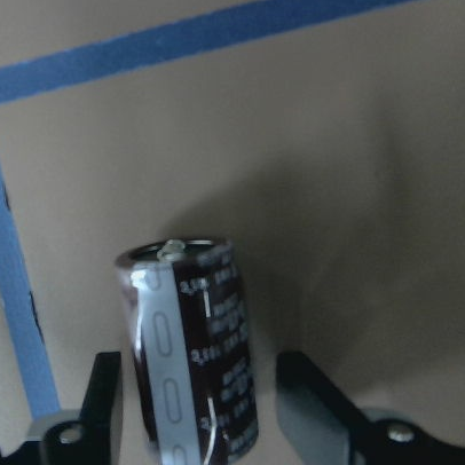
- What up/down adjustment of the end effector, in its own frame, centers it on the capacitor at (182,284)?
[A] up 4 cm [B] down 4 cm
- A
